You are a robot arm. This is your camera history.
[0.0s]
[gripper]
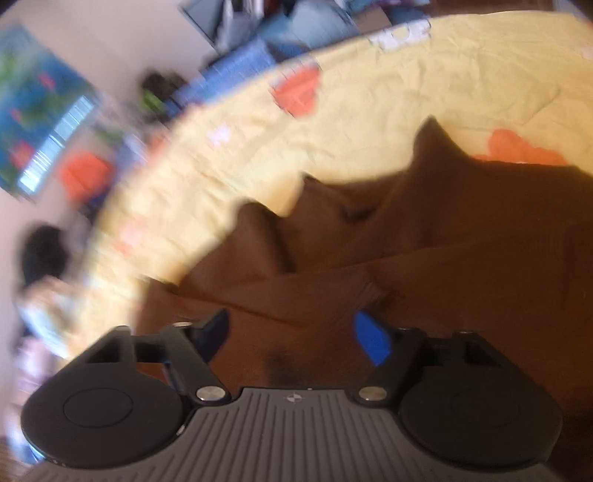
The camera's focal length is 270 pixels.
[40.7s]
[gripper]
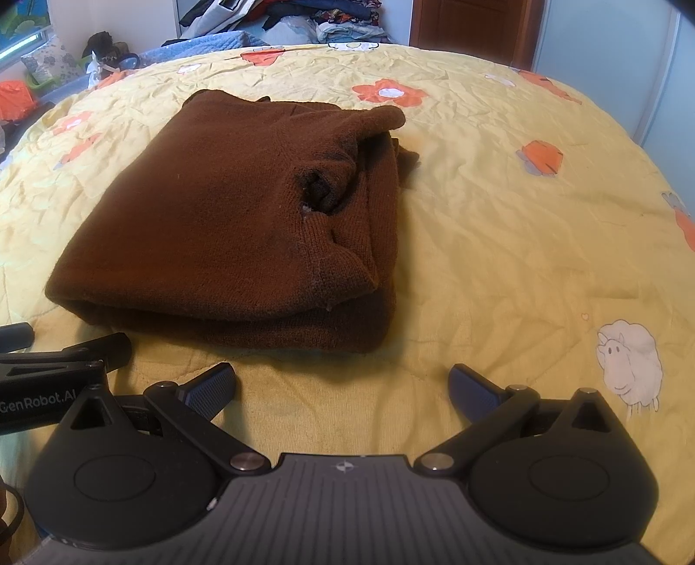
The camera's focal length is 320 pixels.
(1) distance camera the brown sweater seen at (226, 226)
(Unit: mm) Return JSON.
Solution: {"result_mm": 154}
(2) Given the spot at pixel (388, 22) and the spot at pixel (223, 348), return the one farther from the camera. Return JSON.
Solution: {"result": "spot at pixel (388, 22)"}
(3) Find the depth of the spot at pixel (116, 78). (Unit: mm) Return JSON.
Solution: {"result_mm": 550}
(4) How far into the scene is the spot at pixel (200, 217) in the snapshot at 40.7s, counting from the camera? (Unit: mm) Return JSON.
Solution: {"result_mm": 160}
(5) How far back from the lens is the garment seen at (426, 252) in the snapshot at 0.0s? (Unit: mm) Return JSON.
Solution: {"result_mm": 158}
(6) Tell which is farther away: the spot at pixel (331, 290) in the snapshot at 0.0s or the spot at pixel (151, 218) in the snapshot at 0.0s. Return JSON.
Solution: {"result": "spot at pixel (151, 218) in the snapshot at 0.0s"}
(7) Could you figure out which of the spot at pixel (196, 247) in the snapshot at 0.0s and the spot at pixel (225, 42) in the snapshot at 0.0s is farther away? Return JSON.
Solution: {"result": "spot at pixel (225, 42) in the snapshot at 0.0s"}
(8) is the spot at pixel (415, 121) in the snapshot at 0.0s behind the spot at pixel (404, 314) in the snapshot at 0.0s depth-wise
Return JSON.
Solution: {"result": true}
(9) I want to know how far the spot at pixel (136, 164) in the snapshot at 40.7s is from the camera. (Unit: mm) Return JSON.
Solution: {"result_mm": 202}
